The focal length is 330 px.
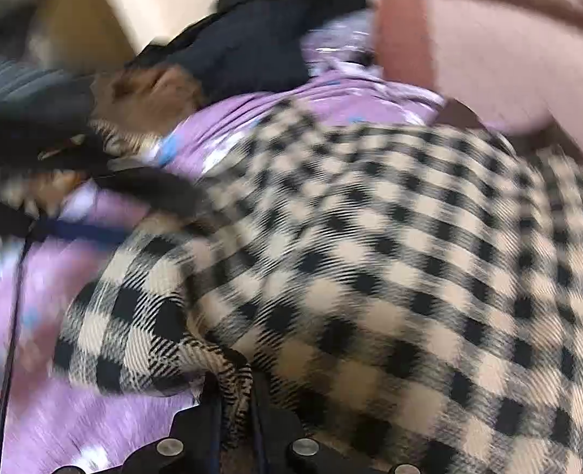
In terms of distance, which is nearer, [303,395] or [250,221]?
[303,395]

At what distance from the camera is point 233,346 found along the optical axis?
0.437ft

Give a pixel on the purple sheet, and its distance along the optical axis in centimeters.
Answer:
(46, 408), 15.4 centimeters

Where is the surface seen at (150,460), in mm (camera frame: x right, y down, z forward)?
(-32, 52, 60)

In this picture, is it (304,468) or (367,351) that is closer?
(304,468)

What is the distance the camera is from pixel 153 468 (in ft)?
0.188

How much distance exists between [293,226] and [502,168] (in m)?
0.161

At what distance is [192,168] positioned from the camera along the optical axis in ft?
1.094

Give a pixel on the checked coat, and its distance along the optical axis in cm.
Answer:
(397, 256), 15.8 cm

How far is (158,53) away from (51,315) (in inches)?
21.90

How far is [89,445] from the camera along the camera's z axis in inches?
5.29

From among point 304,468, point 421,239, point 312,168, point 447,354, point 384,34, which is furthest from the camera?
point 384,34

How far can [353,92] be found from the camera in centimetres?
42.9

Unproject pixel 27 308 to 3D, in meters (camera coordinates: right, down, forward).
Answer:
(-0.252, 0.060, 0.241)

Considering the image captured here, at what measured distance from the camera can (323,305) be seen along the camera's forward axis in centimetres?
13.9

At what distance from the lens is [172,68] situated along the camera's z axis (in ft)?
1.439

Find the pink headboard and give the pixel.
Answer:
(505, 41)

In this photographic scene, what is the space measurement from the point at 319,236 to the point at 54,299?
244 mm

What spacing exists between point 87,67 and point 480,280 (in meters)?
1.149

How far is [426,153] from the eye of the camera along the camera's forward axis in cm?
21.5
